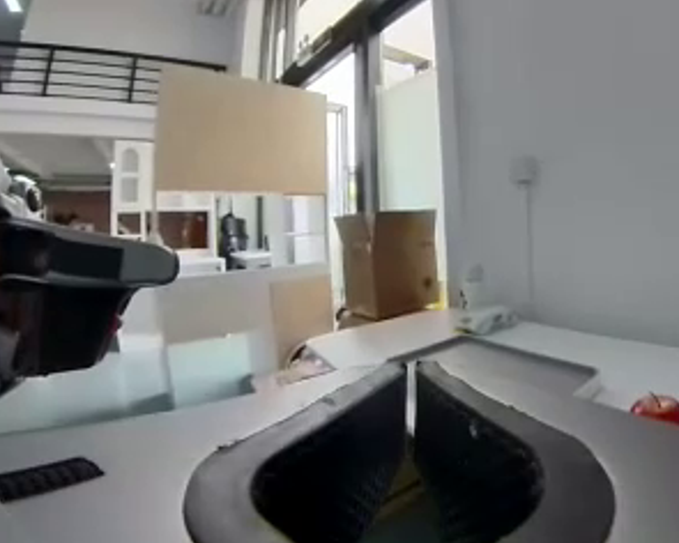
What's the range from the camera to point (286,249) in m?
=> 2.20
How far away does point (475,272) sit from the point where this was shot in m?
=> 1.07
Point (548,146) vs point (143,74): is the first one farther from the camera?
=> no
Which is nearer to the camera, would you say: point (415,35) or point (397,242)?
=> point (397,242)
